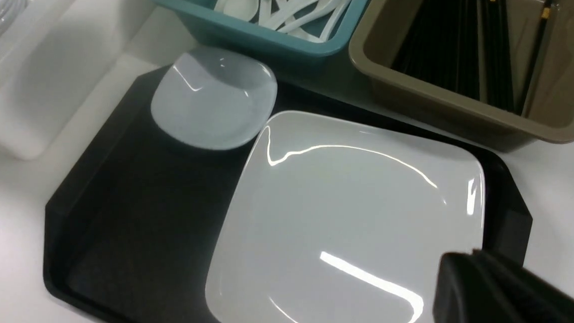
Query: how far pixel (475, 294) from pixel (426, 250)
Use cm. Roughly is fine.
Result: 36 centimetres
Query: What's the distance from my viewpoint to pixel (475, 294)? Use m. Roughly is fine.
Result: 0.09 metres
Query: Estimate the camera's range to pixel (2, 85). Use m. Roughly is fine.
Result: 0.40 metres
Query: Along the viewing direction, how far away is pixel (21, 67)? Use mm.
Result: 421 millimetres
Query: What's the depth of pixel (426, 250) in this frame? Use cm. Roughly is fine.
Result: 44 centimetres
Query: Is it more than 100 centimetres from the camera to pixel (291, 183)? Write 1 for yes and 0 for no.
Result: 0
